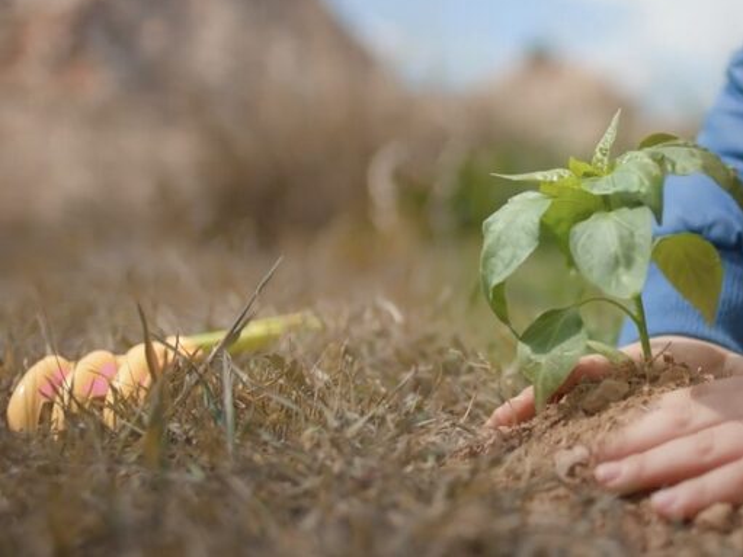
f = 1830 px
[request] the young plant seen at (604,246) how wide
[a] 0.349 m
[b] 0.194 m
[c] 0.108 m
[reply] c
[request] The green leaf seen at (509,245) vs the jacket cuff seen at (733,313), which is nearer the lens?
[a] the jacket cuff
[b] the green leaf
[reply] b
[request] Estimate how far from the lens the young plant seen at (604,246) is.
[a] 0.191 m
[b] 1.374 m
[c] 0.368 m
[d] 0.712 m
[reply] d
